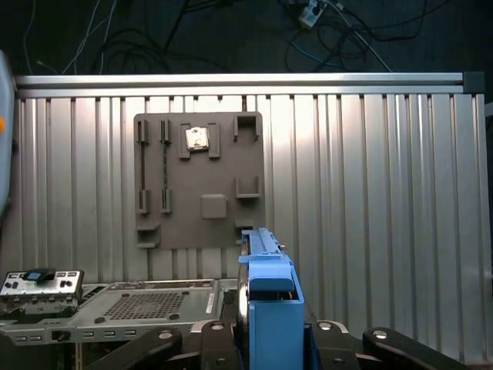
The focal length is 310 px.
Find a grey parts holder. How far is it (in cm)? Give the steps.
Location: (199, 161)
Edge pixels: (197, 113), (201, 247)
Size in the image = √((201 - 197)² + (247 - 113)²) = 134 px
True size ≈ 21.6 cm
Distance = focal length × true size / size in the image = 310 × 21.6 / 134 = 50.0 cm
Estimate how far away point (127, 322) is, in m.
0.324
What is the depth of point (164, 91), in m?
0.501
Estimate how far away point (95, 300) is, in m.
0.397
